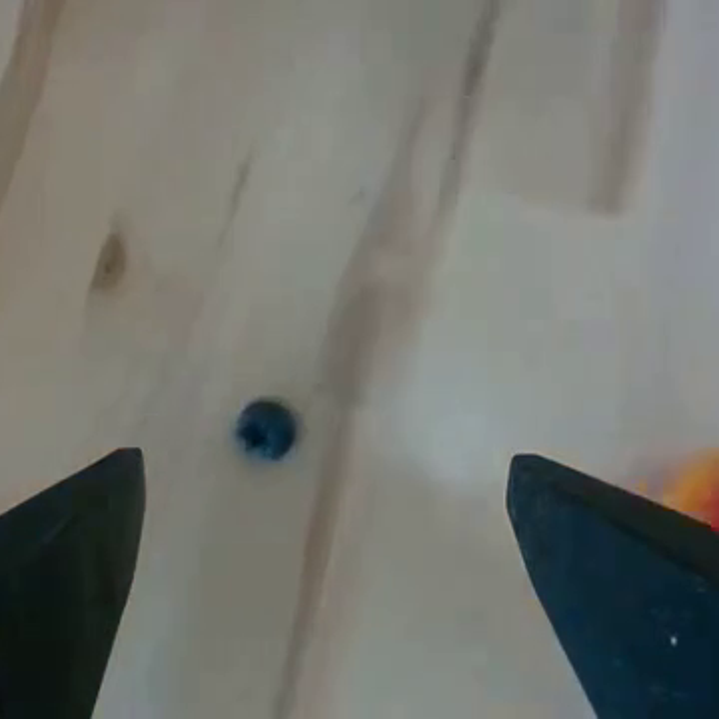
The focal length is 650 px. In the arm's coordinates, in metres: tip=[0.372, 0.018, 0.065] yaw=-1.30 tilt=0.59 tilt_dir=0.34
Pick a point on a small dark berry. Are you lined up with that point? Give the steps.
Small dark berry: pixel (264, 430)
Where the gripper would land: (320, 493)
Gap right in the image ≈ -0.013 m
Gap up in the image ≈ 0.015 m
Image right, in the arm's axes = (cos(yaw), sin(yaw)) = (cos(-1.30), sin(-1.30)) = (0.267, -0.964)
Image up, in the arm's axes = (-sin(yaw), cos(yaw)) = (0.964, 0.267)
Move = gap right × image right + gap up × image up = -0.013 × (0.267, -0.964) + 0.015 × (0.964, 0.267) = (0.011, 0.017) m
Goal = tip + move = (0.372, 0.018) + (0.011, 0.017) = (0.383, 0.035) m
Length of the move = √(0.011² + 0.017²) = 0.02025 m
Lined up (within 0.02 m)? 0.02025 ≥ 0.02, so no
